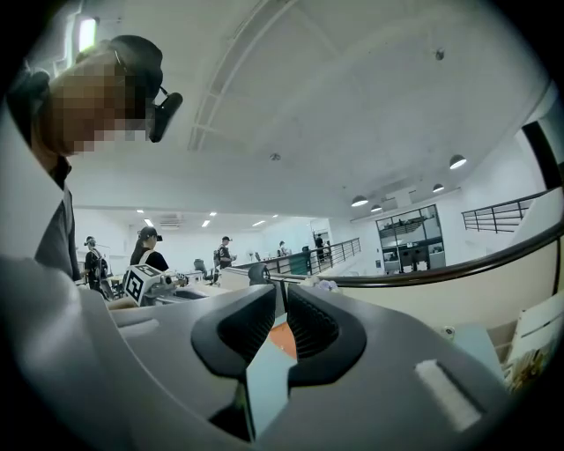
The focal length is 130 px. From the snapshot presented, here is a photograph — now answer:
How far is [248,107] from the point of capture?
1.813 m

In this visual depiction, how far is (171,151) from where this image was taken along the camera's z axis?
197.5 cm

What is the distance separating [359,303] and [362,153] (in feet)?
13.583

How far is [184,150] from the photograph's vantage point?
7.046 feet

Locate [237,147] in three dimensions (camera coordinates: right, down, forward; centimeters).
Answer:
(-99.9, -160.7, 265.7)

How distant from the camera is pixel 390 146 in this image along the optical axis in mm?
2723

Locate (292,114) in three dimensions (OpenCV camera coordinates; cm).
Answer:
(18.0, -192.9, 203.9)

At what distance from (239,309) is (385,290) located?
76.4cm

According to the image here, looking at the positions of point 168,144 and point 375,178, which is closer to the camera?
point 168,144

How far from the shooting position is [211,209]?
240.3cm

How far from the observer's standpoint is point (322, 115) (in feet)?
6.836

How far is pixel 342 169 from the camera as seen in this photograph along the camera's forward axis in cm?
371.8

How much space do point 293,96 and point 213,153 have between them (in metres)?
1.962

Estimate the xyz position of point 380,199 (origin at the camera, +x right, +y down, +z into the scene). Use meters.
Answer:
(4.450, -0.909, 5.179)

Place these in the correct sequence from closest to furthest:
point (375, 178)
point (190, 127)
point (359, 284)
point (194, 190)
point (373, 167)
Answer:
point (359, 284) < point (190, 127) < point (194, 190) < point (373, 167) < point (375, 178)

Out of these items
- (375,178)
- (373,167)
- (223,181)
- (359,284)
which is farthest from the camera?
(375,178)

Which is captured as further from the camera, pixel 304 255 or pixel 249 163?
pixel 304 255

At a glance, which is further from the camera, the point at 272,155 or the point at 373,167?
the point at 373,167

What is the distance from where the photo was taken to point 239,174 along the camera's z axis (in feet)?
9.386

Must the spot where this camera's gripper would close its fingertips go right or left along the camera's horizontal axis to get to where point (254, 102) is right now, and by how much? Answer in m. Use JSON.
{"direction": "left", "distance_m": 0.455}

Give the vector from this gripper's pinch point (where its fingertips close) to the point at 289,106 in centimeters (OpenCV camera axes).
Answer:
(13.2, -202.2, 177.2)

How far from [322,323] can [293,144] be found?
326.0cm

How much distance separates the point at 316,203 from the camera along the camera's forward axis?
4475mm

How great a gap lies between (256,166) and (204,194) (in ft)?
4.695

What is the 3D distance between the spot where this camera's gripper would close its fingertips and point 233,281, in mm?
2039

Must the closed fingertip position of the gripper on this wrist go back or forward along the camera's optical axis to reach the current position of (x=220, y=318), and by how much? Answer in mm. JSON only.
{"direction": "back", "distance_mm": 52}

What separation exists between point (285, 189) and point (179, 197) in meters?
2.571
